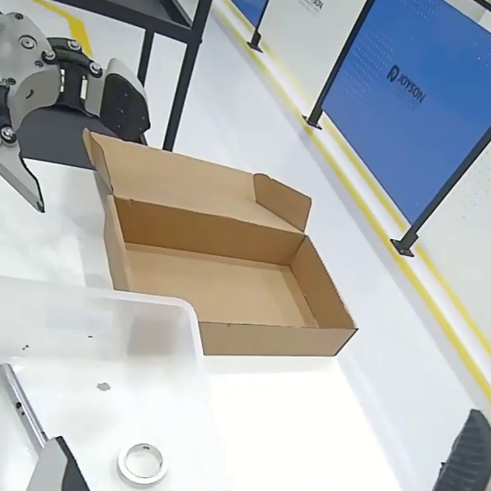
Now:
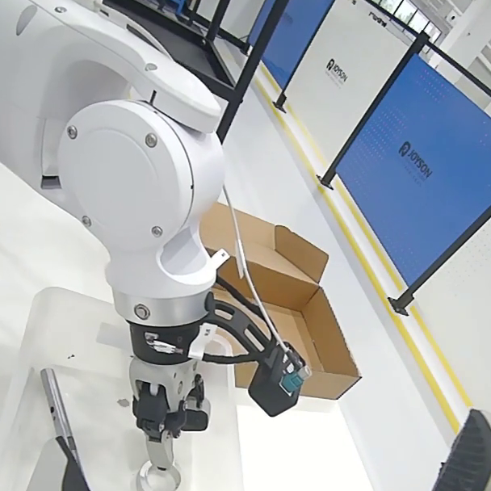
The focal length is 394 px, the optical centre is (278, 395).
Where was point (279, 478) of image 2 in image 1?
[274, 446]
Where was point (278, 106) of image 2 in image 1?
[253, 45]
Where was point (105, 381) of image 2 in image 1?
[66, 368]
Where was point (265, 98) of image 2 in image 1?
[238, 39]
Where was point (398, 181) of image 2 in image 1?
[390, 111]
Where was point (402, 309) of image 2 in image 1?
[407, 250]
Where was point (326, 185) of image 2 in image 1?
[314, 125]
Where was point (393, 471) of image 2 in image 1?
[410, 420]
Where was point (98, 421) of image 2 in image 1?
[65, 410]
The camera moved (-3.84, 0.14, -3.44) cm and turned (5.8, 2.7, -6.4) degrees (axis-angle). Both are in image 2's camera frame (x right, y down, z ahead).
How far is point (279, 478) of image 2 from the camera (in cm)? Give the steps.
Same point in image 1: (274, 446)
Lens distortion: small
Without the rotation = (274, 446) rotated by (-5.8, -2.7, 6.4) degrees = (247, 485)
Disparity in x = 247 - 279 = -32 px
Pixels from centre = 247 - 278 = -31 px
Depth = (focal length × move right - pixels from centre × move ahead) / disparity = (394 × (-3.84) - (-31) × (-3.44)) / (-32) = (-1512.96 - 106.64) / (-32) = -1619.6 / (-32) = 50.6 cm
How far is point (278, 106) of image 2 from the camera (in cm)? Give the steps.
Same point in image 1: (253, 45)
Lens distortion: too large to triangulate
Estimated depth ≈ 332.1 cm
